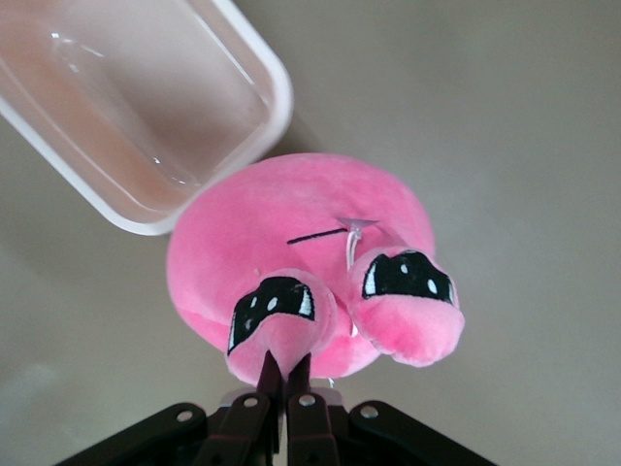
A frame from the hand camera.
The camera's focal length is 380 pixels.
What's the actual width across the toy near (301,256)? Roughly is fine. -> 6in
